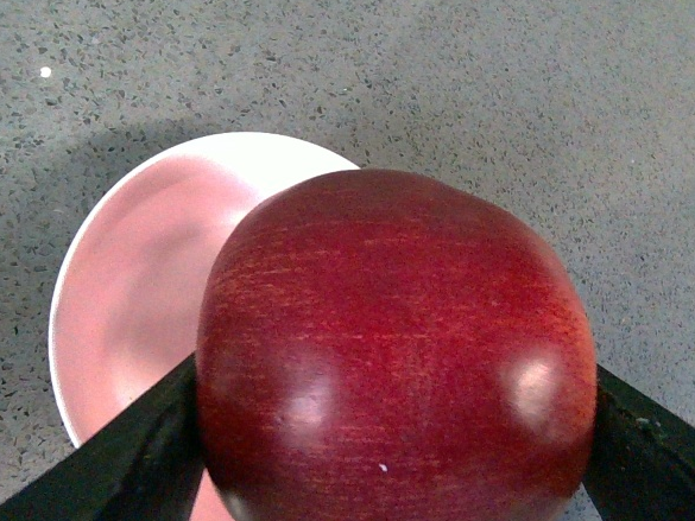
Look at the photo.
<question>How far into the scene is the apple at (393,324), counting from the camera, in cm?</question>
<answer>I'd estimate 6.9 centimetres.</answer>
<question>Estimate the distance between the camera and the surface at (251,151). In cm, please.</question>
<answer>14.6 centimetres, roughly.</answer>
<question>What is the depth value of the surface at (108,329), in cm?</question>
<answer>It's 14.2 centimetres away.</answer>
